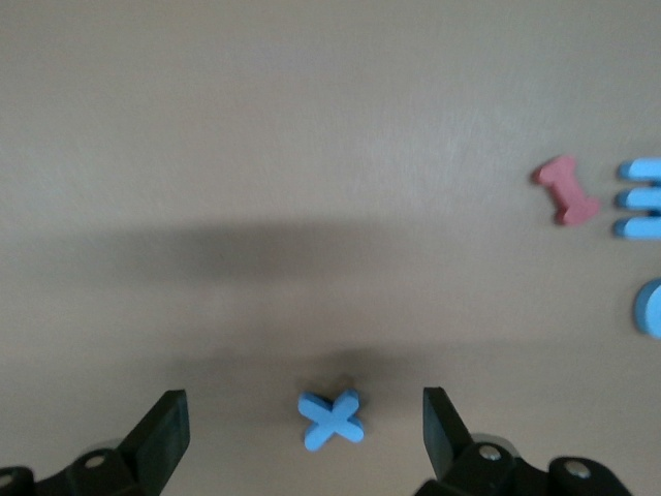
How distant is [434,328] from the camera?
213mm

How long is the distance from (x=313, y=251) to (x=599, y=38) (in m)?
0.17

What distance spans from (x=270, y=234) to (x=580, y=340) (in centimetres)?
17.4

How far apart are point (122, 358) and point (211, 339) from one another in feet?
0.17

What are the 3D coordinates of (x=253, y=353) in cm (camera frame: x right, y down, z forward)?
(-4.4, 5.7, 21.9)

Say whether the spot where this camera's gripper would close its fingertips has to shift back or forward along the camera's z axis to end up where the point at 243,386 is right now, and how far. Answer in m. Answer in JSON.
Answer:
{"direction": "forward", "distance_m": 0.058}

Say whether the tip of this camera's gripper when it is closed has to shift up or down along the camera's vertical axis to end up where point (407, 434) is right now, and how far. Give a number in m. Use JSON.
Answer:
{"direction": "down", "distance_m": 0.043}

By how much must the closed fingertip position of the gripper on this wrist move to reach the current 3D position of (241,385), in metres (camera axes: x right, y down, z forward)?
(-0.040, 0.016, 0.058)

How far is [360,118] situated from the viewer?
200 millimetres

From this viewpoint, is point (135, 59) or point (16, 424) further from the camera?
point (16, 424)

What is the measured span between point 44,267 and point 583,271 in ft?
0.95

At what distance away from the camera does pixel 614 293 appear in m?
0.20

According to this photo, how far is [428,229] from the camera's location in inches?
8.12

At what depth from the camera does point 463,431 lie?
0.12 m

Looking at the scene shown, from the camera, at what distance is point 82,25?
0.658 ft

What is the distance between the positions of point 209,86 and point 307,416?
0.18m

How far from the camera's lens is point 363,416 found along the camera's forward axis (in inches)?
8.66

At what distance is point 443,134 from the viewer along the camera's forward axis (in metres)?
0.20

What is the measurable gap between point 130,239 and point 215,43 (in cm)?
11.0

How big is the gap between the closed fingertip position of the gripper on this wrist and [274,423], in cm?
7.4

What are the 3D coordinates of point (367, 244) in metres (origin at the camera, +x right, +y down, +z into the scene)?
(0.018, -0.003, 0.208)

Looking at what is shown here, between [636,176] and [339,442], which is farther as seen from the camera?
[339,442]

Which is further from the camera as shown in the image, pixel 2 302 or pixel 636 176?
pixel 2 302

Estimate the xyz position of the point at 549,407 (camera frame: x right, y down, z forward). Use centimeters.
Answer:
(11.8, 8.6, 21.6)

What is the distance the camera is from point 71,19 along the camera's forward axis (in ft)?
0.66
